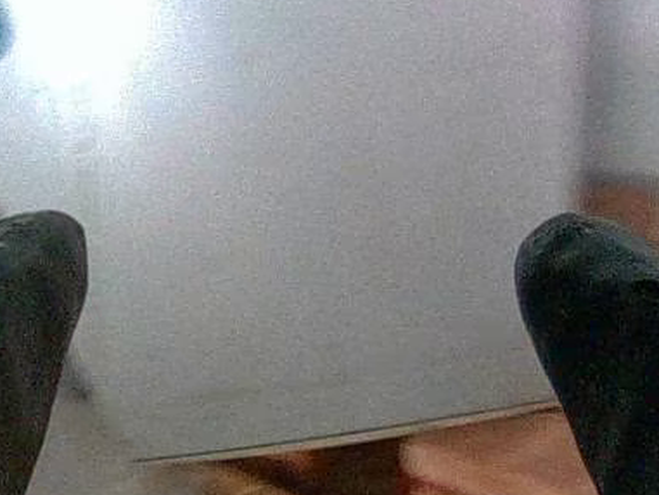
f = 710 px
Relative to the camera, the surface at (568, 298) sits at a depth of 9.1 cm.
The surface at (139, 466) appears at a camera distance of 96.2 cm.
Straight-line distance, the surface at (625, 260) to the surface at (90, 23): 43.4 cm.
